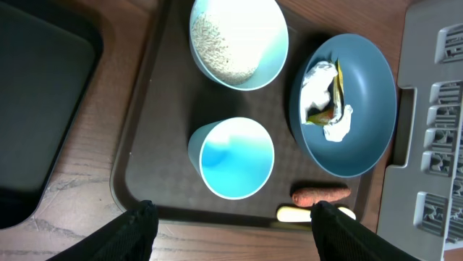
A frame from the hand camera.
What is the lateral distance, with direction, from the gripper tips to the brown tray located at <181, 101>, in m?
Just about 0.061 m to the left.
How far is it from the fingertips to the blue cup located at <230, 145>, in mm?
200 mm, roughly.
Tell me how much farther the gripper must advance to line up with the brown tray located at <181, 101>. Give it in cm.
19.2 cm along the approach axis.
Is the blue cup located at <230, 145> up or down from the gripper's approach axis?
Move the gripper down.
